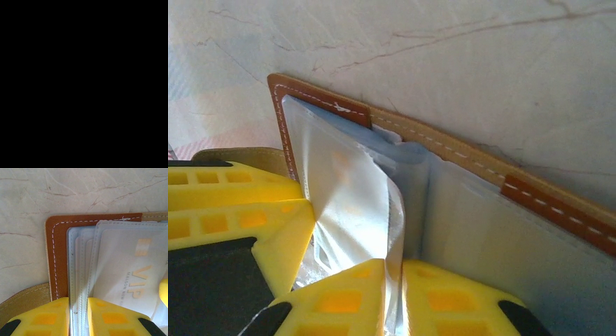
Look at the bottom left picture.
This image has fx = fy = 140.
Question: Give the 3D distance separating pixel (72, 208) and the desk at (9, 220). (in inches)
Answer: Roughly 1.3 inches.

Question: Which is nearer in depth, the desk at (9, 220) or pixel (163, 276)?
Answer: Going with the desk at (9, 220).

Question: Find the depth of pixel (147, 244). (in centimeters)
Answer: I'd estimate 8.1 centimeters.

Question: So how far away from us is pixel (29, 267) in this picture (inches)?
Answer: 3.1 inches.

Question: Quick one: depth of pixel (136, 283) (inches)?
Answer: Around 3.6 inches.

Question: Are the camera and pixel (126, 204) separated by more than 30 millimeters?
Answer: yep

